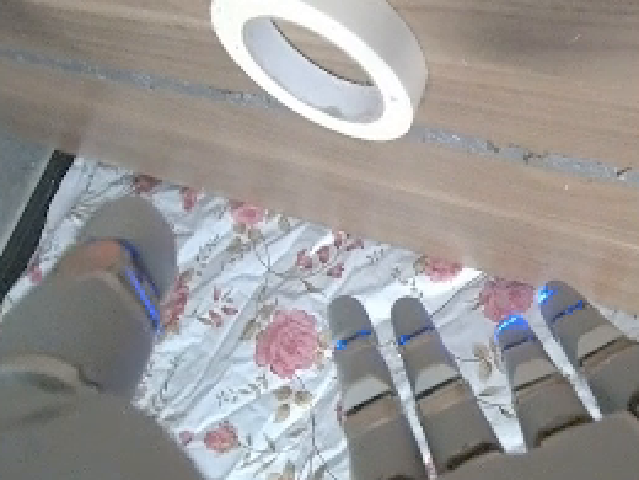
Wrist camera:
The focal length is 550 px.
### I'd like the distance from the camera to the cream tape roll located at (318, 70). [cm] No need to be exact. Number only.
36

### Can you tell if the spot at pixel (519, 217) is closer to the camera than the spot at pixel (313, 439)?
yes

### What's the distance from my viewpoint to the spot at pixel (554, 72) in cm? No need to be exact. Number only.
26

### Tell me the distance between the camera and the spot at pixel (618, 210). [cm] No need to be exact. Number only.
34

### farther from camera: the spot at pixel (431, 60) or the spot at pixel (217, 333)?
spot at pixel (217, 333)

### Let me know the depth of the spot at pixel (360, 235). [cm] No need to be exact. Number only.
68

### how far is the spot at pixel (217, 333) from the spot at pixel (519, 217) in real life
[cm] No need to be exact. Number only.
45

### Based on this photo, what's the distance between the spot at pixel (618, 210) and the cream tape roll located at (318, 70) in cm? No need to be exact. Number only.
21

